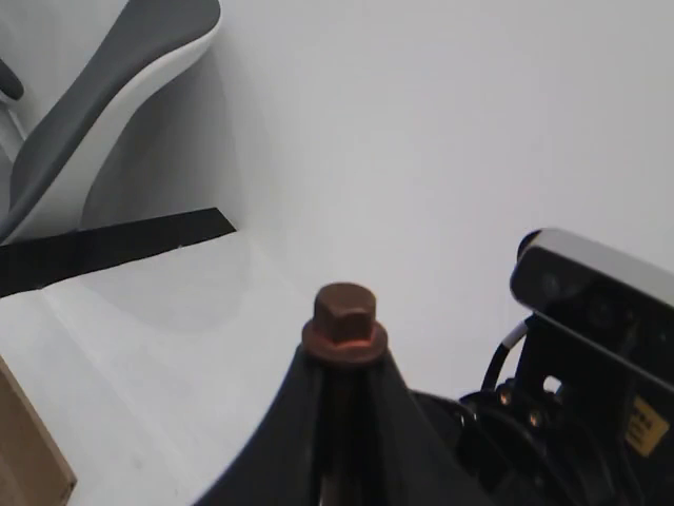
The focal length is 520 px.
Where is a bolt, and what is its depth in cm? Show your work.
Position in the image: (344, 306)
Edge pixels: (314, 313), (375, 313)
Size in pixels = 375 - 314 = 61 px
True size ≈ 1.2 cm
Depth = focal length × true size / size in pixels = 520 × 1.2 / 61 = 10.2 cm
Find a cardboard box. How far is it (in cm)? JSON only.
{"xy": [36, 474], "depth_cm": 31.7}
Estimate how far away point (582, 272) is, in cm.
17.2
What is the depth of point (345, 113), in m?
0.536
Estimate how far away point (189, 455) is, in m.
0.418
